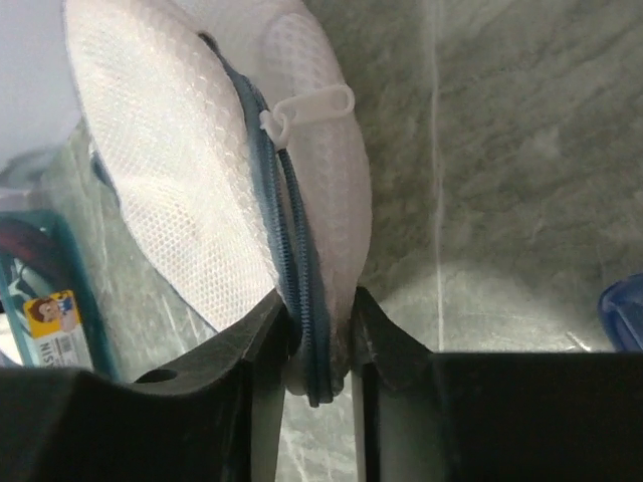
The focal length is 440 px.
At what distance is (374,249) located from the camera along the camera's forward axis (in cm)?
17.5

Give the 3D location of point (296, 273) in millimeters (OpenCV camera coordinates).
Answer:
(-7, 9, 120)

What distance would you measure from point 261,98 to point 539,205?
0.084 metres

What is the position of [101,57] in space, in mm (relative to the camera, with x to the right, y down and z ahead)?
(-78, -65, 157)

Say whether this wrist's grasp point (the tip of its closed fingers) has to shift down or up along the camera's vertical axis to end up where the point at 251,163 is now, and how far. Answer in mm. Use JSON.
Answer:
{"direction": "up", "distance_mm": 39}

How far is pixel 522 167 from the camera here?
123 mm

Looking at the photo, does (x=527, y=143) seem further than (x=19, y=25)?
No

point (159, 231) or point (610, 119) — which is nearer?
point (610, 119)

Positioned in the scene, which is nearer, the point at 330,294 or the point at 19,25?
the point at 330,294

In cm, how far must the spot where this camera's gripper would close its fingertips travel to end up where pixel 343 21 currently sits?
9.8

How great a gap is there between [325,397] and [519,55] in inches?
4.33

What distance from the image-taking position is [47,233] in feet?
1.701

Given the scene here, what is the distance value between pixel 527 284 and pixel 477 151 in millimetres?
44

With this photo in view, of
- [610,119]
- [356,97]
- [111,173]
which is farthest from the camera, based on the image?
[111,173]

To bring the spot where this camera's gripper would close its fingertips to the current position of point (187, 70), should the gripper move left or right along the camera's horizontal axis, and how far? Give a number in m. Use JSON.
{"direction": "left", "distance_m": 0.037}

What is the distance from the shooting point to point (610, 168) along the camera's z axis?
10.7 centimetres

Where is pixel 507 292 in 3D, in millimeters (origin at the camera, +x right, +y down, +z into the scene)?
(60, 17, 137)

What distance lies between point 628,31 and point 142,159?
0.173 meters

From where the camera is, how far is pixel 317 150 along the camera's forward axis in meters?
0.122

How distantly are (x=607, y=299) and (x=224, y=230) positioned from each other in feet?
0.451

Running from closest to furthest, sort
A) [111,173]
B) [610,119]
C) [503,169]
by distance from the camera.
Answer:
[610,119] → [503,169] → [111,173]

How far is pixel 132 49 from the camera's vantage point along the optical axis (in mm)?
138

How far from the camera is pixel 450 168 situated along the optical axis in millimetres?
140

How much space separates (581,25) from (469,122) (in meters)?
0.037

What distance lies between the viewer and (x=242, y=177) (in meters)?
0.123

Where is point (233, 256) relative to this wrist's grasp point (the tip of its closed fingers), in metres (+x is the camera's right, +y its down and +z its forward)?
(-0.037, -0.011, 0.036)

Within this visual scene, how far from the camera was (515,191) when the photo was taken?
127 mm
